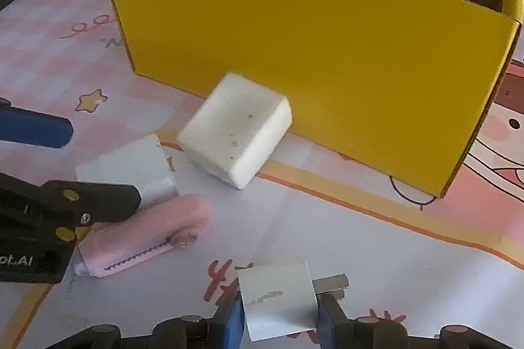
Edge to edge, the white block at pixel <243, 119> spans 4.6 cm.
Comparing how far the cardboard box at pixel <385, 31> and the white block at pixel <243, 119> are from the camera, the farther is the white block.
